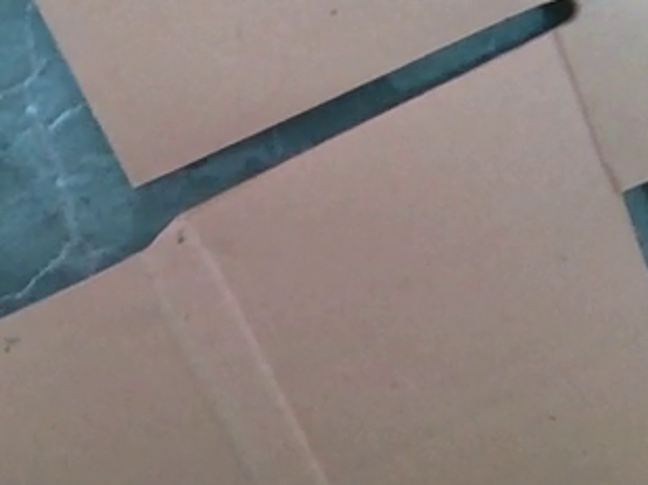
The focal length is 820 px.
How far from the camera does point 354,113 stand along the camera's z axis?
0.084 metres

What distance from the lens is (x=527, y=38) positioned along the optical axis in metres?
0.085

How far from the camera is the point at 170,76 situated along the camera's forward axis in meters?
0.082

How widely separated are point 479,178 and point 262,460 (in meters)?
0.038

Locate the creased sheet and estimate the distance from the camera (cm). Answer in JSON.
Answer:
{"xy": [391, 335], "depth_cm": 8.9}

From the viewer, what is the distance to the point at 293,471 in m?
0.091

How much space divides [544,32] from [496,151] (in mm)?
12

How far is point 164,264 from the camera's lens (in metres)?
0.085

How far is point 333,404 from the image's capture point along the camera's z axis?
0.090 meters

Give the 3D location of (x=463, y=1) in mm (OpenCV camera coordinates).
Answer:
(13, -23, 83)

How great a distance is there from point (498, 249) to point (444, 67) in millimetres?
19

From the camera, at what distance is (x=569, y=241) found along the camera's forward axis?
0.292ft

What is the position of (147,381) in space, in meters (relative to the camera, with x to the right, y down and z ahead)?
(-0.019, 0.015, 0.088)

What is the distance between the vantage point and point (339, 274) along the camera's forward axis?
0.285 ft
